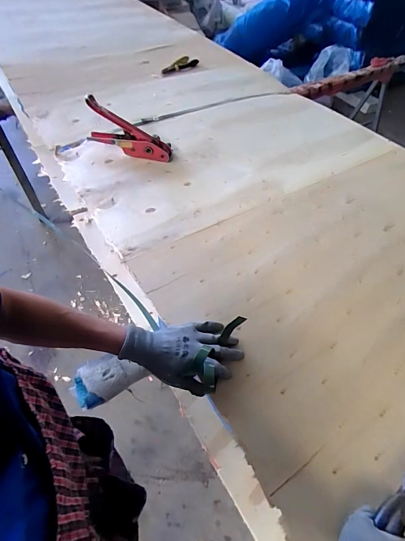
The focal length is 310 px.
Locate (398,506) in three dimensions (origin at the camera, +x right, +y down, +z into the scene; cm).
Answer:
(28.5, 34.2, 45.6)

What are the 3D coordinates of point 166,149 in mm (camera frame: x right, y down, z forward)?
(-105, -348, 908)

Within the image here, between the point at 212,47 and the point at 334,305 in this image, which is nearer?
the point at 334,305

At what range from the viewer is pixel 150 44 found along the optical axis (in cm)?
155.8

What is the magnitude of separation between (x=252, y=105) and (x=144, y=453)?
1449 millimetres

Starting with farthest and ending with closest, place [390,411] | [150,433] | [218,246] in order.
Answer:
[150,433], [218,246], [390,411]

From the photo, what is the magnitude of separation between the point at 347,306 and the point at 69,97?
114.0cm

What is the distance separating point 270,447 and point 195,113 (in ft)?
3.37

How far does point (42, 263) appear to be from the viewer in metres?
2.02

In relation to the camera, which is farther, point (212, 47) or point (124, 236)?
point (212, 47)

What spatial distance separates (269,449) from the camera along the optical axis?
1.602 ft

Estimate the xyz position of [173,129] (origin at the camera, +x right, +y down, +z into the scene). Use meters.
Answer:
(-0.094, -0.461, 1.025)

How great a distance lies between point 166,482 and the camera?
1275mm

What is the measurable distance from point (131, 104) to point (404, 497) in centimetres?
127.3

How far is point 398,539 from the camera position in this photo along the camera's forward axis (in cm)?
43.4

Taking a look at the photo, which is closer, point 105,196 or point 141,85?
point 105,196

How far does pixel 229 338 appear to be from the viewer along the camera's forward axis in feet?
1.78

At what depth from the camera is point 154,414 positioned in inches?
55.94

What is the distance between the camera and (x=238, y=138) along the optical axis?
1.01m

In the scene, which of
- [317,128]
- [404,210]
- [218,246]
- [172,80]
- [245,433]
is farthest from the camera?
[172,80]

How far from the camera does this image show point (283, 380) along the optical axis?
54.6 cm

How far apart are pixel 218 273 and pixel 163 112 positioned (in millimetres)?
727

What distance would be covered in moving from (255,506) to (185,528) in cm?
70.8
